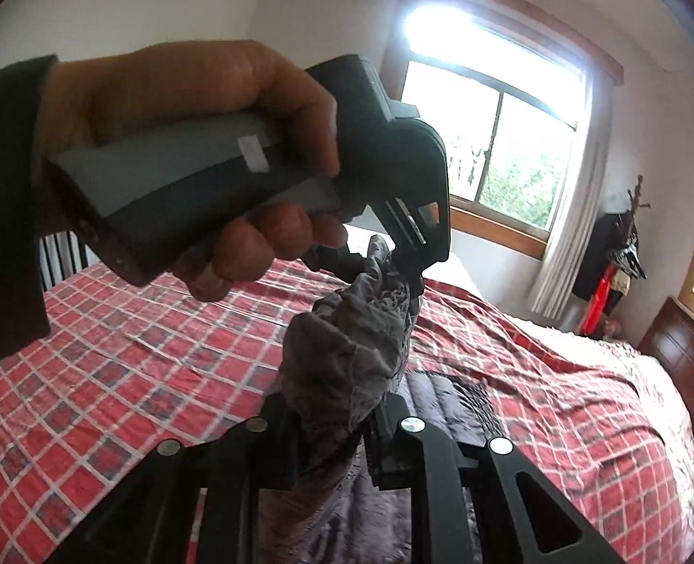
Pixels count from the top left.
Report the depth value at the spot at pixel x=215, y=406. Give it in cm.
Around 28.9 centimetres.
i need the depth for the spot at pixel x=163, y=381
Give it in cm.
Around 29.5 centimetres.
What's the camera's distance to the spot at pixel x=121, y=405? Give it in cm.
Around 24.2 centimetres.
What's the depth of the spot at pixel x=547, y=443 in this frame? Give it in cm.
Around 31.2 centimetres.
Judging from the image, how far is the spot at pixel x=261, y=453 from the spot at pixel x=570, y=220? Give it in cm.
Around 214.8 centimetres.
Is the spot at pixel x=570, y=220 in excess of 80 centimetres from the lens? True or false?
True.
